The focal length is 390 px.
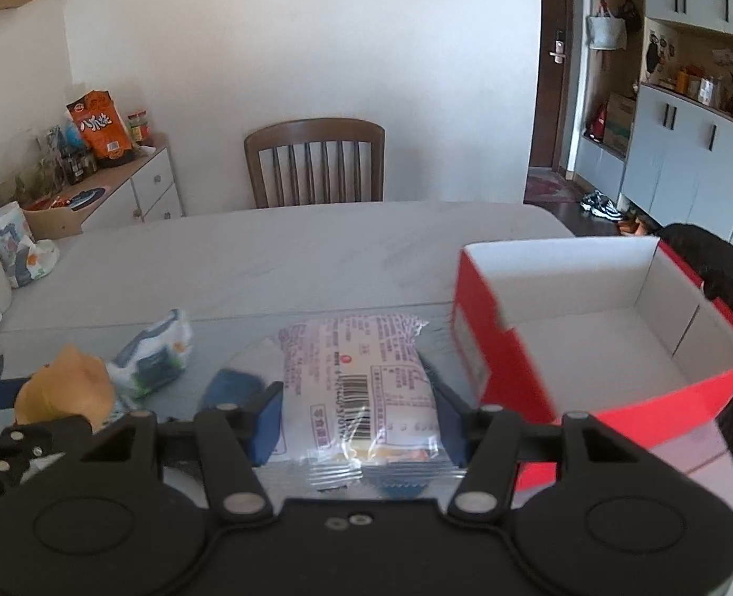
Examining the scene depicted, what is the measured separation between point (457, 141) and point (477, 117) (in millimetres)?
112

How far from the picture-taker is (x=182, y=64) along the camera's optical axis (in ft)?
3.366

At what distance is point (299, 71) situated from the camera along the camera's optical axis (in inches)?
43.27

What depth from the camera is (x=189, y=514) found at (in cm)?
4.9

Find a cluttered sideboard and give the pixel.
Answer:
[81,191]

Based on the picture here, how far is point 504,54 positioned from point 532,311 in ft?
3.603

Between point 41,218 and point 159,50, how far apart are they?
2.341ft

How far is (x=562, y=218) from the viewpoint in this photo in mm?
2349

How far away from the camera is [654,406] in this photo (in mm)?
225

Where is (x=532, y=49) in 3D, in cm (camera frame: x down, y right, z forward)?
(-85.8, 57.4, 107.0)

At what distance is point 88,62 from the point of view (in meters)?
0.936

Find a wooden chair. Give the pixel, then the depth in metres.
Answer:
(315, 162), 1.283 metres

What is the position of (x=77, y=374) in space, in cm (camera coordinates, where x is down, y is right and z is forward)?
(4.1, -15.4, 16.5)

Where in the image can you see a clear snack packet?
(358,387)

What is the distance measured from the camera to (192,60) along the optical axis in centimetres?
102.2

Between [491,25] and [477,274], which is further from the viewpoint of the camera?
[491,25]

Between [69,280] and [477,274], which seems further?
[69,280]

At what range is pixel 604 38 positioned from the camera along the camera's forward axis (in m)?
2.024

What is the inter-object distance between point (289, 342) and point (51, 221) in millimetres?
879

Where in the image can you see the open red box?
(603, 339)

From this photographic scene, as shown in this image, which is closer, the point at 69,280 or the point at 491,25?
the point at 69,280
